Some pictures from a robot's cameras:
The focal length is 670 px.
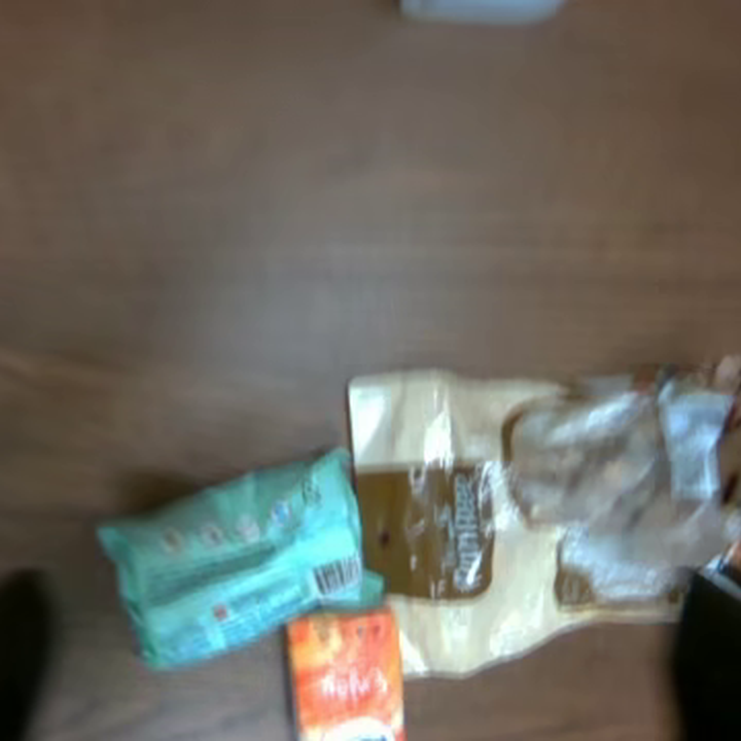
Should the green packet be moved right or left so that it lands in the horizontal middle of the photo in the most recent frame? right
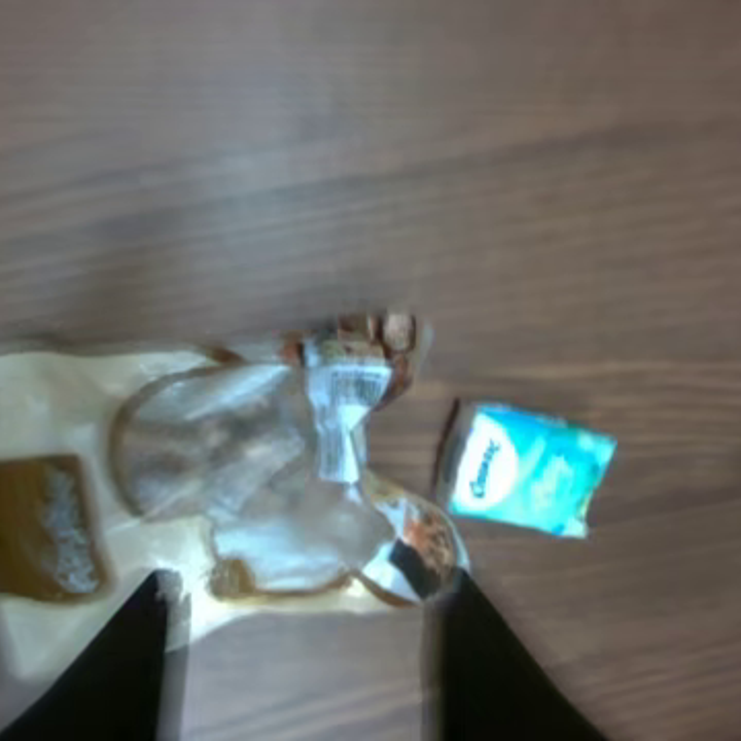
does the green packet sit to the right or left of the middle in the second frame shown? right
